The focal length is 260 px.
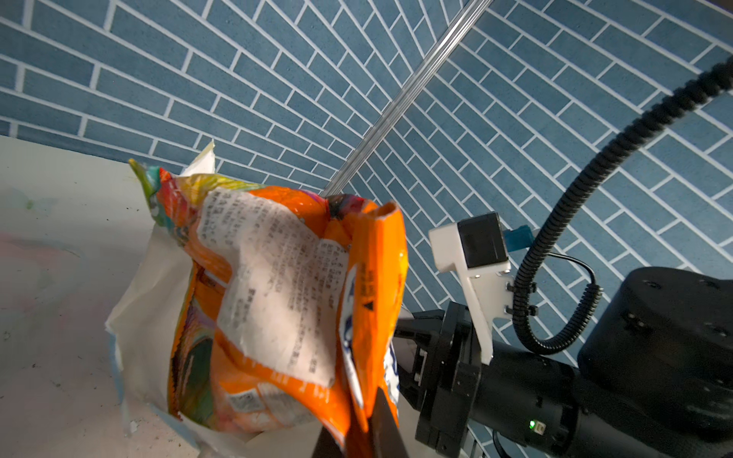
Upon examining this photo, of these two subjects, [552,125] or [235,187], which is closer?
[235,187]

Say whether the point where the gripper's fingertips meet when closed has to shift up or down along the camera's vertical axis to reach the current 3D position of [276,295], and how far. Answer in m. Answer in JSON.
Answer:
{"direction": "up", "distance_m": 0.036}

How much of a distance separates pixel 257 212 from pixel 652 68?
77.7 centimetres

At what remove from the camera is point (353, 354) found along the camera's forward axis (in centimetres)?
7.1

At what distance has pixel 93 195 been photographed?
0.363 metres

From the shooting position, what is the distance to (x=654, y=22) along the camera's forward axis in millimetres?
488

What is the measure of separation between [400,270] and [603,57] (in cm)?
76.1

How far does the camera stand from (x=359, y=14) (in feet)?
1.647

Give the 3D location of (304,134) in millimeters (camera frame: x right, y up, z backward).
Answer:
(-136, 262, -651)

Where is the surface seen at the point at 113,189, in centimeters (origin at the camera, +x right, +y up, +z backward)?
(-37.1, 8.1, -39.0)

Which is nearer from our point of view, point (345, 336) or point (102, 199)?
point (345, 336)

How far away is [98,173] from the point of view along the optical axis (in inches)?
15.30

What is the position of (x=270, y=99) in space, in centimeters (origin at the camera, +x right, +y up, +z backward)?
(-18.3, 28.3, -53.2)

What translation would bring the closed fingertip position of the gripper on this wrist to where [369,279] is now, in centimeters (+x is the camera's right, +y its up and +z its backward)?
(0.3, 4.2, 2.5)

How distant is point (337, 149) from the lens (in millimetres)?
760

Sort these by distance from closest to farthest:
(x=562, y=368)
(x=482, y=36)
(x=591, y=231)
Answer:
(x=562, y=368) → (x=591, y=231) → (x=482, y=36)

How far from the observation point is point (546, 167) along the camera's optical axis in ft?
1.890

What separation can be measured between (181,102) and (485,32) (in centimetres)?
71.1

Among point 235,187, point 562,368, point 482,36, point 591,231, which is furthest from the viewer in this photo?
point 482,36

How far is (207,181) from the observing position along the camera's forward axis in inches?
3.83

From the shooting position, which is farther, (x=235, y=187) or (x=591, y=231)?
(x=591, y=231)

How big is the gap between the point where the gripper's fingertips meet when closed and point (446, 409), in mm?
101

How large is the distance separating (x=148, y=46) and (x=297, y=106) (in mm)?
266

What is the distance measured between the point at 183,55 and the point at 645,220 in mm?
857

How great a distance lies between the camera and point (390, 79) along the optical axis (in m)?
0.683

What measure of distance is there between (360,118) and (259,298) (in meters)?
0.739

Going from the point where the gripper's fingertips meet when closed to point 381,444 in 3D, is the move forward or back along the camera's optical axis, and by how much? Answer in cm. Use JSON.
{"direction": "back", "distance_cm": 3.0}
